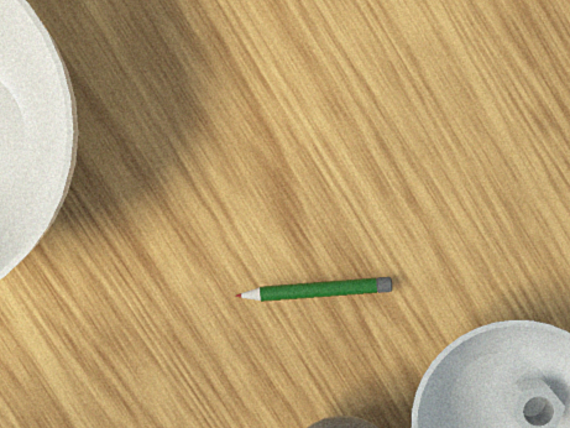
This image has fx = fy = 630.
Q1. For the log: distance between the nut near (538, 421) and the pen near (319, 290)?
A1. 14.2 cm

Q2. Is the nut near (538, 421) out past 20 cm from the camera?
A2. Yes

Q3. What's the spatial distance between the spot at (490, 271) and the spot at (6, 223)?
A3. 27.0 cm

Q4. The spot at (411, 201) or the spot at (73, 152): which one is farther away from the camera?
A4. The spot at (411, 201)

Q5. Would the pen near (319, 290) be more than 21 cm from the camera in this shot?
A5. Yes

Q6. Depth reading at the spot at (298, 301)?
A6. 36.0 cm

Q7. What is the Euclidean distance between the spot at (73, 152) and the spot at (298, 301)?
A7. 14.6 cm

